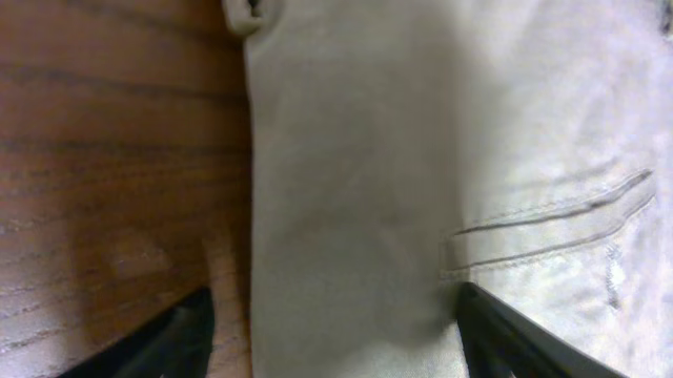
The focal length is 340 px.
### Is the pale khaki garment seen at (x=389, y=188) to your left, gripper-wise?
nope

### How much farther forward along the gripper's axis is the pale khaki garment than the fingertips? I need it in centimeters. Number only.
1.5

